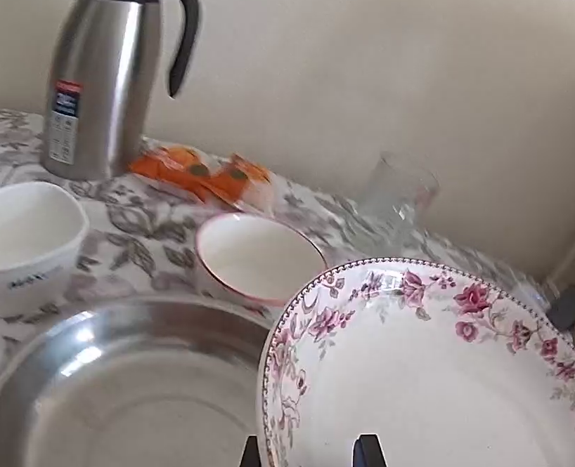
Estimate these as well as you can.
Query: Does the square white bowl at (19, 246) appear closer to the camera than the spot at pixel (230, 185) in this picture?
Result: yes
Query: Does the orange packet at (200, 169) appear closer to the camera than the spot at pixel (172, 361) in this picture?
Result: no
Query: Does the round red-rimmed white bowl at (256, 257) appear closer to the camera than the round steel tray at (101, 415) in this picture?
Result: no
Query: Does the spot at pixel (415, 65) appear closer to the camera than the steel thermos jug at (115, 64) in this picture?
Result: no
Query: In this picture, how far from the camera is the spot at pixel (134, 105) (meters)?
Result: roughly 0.463 meters
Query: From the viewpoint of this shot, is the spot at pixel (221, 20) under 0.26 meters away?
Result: no
